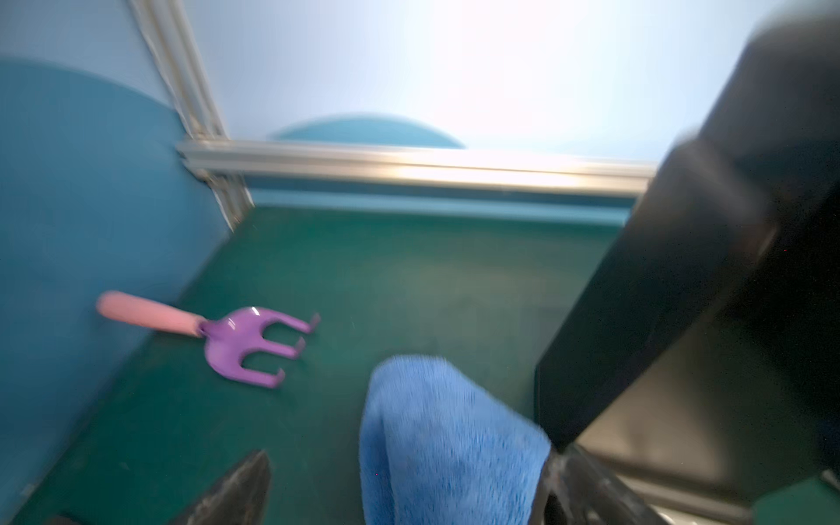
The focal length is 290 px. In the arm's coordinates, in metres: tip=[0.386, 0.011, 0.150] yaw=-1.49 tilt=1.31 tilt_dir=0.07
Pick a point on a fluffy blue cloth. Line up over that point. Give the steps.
Fluffy blue cloth: pixel (453, 454)
Spot straight below the gripper: (406, 523)
Offset right in the image: about 0.020 m
Offset up in the image: about 0.012 m
Image right, in the arm's axes = (cos(yaw), sin(yaw)) = (cos(-1.49), sin(-1.49)) = (0.081, -0.997)
Image up, in the arm's axes = (-sin(yaw), cos(yaw)) = (0.997, 0.081)
Move = offset right * image right + offset up * image up = 0.020 * (0.081, -0.997) + 0.012 * (0.997, 0.081) = (0.014, -0.019) m
Target = tip + move = (0.386, 0.011) + (0.014, -0.019) = (0.400, -0.008) m
Distance to move = sqrt(0.014^2 + (-0.019)^2) = 0.024 m
Already lined up (within 0.02 m)? 0.024 >= 0.02, so no
